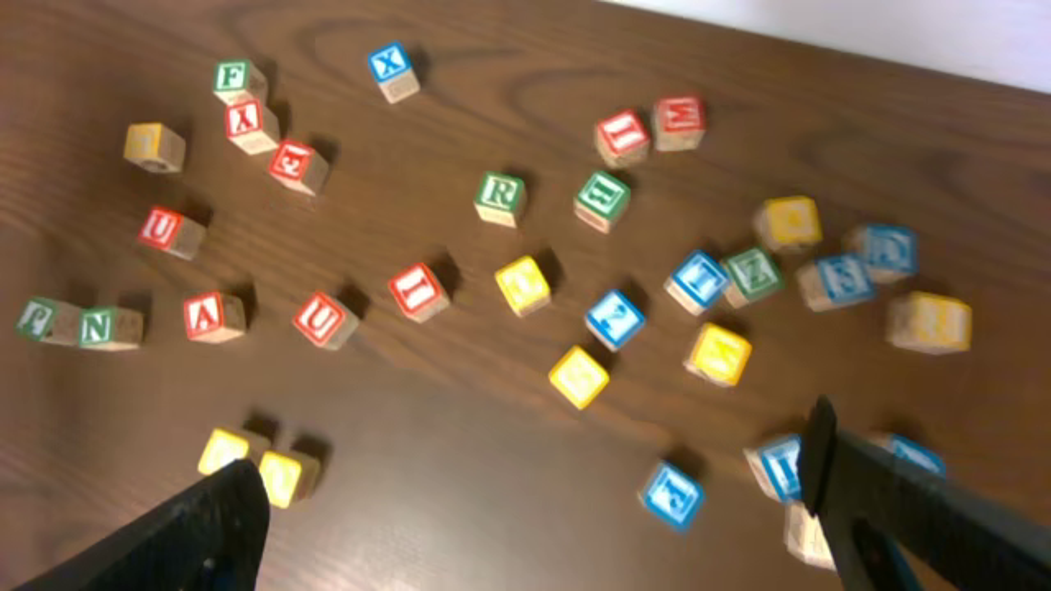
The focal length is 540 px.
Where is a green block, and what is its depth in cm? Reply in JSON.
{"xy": [752, 271], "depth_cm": 36.7}
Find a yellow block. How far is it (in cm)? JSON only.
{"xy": [519, 278], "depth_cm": 38.3}
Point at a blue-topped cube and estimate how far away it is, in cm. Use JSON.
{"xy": [614, 319], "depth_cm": 37.1}
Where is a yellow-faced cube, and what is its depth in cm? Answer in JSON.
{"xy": [578, 376], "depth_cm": 36.6}
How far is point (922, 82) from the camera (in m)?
0.417
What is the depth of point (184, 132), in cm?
47.2
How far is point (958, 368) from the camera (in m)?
0.371
